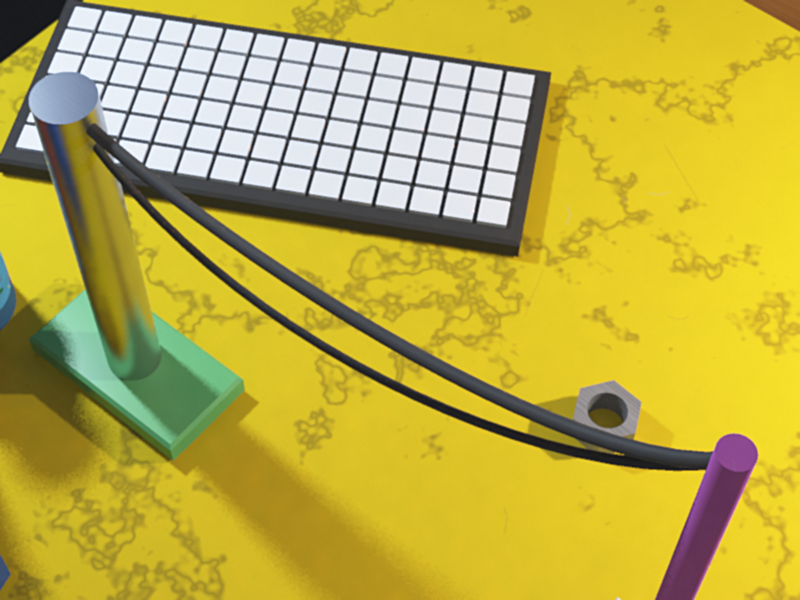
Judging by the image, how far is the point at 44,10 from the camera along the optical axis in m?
2.163

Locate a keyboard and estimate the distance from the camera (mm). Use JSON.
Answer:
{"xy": [305, 125], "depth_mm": 864}

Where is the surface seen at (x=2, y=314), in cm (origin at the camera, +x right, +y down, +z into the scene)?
(-21.2, 0.8, 80.0)

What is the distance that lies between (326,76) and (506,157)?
12.0 cm

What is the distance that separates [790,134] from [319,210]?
11.18 inches

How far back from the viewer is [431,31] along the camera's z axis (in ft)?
3.043

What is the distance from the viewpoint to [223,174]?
33.22 inches

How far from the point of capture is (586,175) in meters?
0.867

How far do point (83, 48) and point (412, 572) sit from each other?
14.98 inches

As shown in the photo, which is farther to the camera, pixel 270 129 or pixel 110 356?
pixel 270 129

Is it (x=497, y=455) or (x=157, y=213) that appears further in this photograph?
(x=497, y=455)

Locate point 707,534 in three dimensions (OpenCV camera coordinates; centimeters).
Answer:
(9.9, 7.6, 48.5)

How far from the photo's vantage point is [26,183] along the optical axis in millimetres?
860

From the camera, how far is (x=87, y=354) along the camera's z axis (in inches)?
30.74

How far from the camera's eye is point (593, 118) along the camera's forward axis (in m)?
0.890

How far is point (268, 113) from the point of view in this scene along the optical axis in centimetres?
86.8

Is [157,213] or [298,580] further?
[298,580]

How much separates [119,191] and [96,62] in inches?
10.06
